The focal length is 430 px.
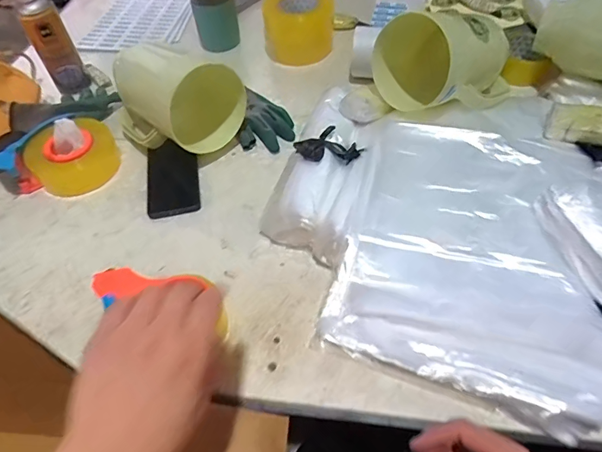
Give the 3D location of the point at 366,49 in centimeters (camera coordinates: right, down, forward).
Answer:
(12.0, -32.2, 78.1)

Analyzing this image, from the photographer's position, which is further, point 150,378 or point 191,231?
point 191,231

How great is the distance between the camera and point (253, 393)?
1.571ft

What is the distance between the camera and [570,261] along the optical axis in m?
0.49

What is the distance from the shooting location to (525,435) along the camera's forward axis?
0.44 m

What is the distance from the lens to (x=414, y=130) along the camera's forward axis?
0.63 m

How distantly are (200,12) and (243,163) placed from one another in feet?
1.36

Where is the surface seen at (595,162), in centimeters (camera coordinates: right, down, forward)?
(41.2, -8.9, 60.1)

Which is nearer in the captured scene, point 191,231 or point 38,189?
point 191,231

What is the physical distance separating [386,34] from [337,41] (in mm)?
221

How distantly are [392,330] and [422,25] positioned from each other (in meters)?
0.44

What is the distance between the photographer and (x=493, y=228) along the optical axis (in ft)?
1.77

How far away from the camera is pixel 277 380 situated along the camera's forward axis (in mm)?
486

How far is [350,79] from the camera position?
2.730 feet

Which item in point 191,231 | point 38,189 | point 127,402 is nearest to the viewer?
point 127,402

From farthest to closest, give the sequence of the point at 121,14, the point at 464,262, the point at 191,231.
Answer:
the point at 121,14, the point at 191,231, the point at 464,262

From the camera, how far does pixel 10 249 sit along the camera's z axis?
0.62 m

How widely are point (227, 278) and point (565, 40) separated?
2.048ft

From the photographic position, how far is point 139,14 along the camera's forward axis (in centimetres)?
104.6

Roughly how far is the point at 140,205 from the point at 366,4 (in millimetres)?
770

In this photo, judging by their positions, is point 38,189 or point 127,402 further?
point 38,189

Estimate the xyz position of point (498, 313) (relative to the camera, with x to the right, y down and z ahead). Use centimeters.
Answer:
(21.4, 9.5, 46.6)

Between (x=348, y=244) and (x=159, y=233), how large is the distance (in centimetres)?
27.7
